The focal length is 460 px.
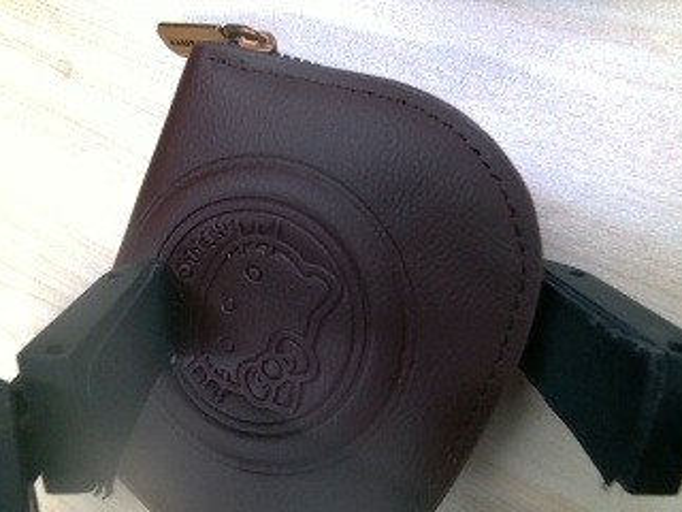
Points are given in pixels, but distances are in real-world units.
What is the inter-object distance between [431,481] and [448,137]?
62mm

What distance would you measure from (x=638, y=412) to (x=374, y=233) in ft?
0.154

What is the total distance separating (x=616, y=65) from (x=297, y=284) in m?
0.077

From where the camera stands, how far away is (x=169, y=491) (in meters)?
0.101

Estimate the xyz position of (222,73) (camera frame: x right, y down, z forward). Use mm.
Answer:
(-24, -37, 91)

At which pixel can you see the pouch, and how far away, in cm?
(335, 289), 8.8 cm

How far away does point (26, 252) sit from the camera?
13.9cm

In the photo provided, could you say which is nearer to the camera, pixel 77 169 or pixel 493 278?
pixel 493 278

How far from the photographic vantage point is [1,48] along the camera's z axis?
0.436ft

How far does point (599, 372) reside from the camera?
0.242 feet

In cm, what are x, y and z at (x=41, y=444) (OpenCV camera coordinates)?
(-4.4, 2.8, 6.3)

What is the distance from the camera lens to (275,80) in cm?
8.8

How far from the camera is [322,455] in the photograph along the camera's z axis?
9.1 centimetres

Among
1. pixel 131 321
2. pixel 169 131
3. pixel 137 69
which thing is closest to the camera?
pixel 131 321

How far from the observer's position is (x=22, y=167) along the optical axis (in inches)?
5.34

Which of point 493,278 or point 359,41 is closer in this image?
point 493,278

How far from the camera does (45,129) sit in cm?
13.2

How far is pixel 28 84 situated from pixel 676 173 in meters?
0.168
